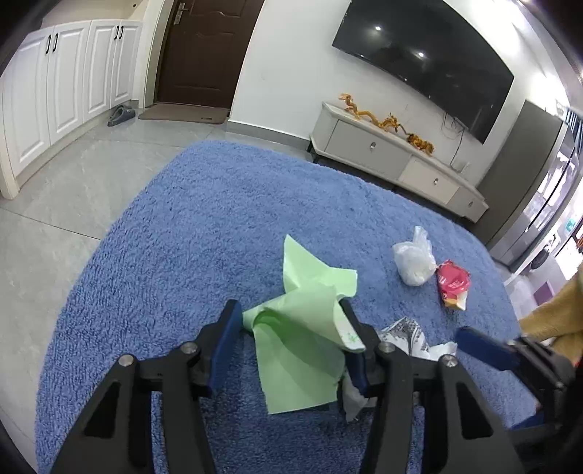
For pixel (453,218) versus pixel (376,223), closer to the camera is pixel (376,223).
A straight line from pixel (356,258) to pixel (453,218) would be 2.25 meters long.
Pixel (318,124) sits 1.35 meters from the camera.
